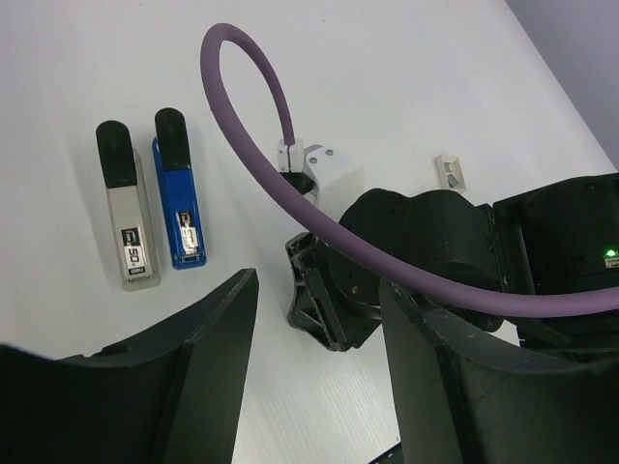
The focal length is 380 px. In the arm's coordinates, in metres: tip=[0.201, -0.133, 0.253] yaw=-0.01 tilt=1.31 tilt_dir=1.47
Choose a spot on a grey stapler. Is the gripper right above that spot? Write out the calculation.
Grey stapler: pixel (127, 220)
Spot straight below the gripper: (316, 281)
Offset right in the image ≈ -0.110 m
Offset up in the image ≈ 0.098 m
Image right, in the arm's axes = (cos(yaw), sin(yaw)) = (cos(-0.01), sin(-0.01)) = (1.000, -0.010)
Image up, in the arm's axes = (-sin(yaw), cos(yaw)) = (0.010, 1.000)
Move = offset right × image right + offset up × image up = -0.110 × (1.000, -0.010) + 0.098 × (0.010, 1.000) = (-0.109, 0.099) m
Target = tip + move = (0.201, -0.133) + (-0.109, 0.099) = (0.092, -0.034) m
Distance to move = √((-0.109)² + 0.099²) = 0.147 m
Lined up (within 0.02 m)? 0.147 ≥ 0.02, so no
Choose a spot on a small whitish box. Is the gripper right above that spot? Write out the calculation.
Small whitish box: pixel (450, 173)
Spot straight below the gripper: (316, 281)
Offset right in the image ≈ 0.270 m
Offset up in the image ≈ 0.247 m
Image right, in the arm's axes = (cos(yaw), sin(yaw)) = (cos(-0.01), sin(-0.01)) = (1.000, -0.010)
Image up, in the arm's axes = (-sin(yaw), cos(yaw)) = (0.010, 1.000)
Move = offset right × image right + offset up × image up = 0.270 × (1.000, -0.010) + 0.247 × (0.010, 1.000) = (0.272, 0.244) m
Target = tip + move = (0.201, -0.133) + (0.272, 0.244) = (0.473, 0.111) m
Distance to move = √(0.272² + 0.244²) = 0.365 m
Lined up (within 0.02 m)? 0.365 ≥ 0.02, so no
